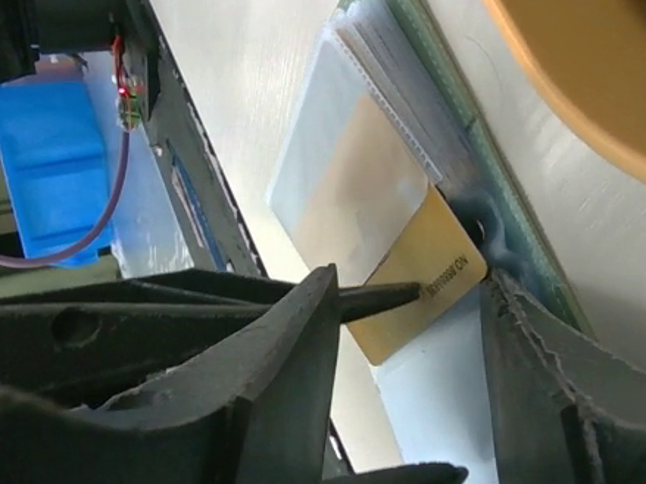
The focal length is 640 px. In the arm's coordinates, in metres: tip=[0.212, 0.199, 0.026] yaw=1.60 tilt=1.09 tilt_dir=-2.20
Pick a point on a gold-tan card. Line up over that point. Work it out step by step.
Gold-tan card: at (433, 256)
Going straight down, the gripper lands at: (483, 257)
Offset right in the picture ≈ -0.004 m
Offset up in the picture ≈ 0.002 m
Picture right, in the arm's axes = (cos(yaw), sin(yaw)) = (cos(1.60), sin(1.60)) = (-0.029, 1.000)
Picture up, in the arm's axes = (-sin(yaw), cos(yaw)) = (-1.000, -0.029)
Move = offset right · picture right + offset up · picture up = -0.004 · (-0.029, 1.000) + 0.002 · (-1.000, -0.029) = (-0.002, -0.004) m
Target = tip + move = (0.212, 0.199) + (-0.002, -0.004) = (0.210, 0.195) m
Length of the move = √((-0.002)² + (-0.004)²) = 0.004 m
Already lined up (within 0.02 m)? 0.004 < 0.02, so yes
